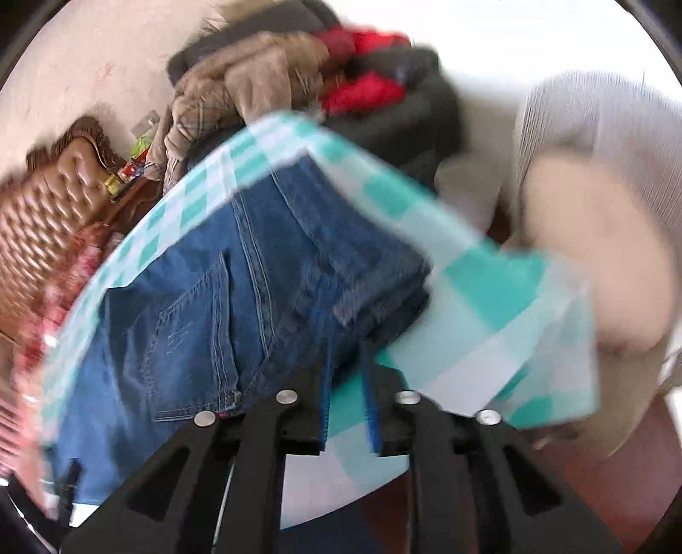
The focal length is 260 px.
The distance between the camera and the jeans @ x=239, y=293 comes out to 17.7 centimetres.
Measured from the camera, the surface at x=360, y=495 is 11.2 centimetres away.
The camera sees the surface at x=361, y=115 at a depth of 65.0 centimetres.
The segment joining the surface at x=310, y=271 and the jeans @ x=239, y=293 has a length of 5.7 centimetres.
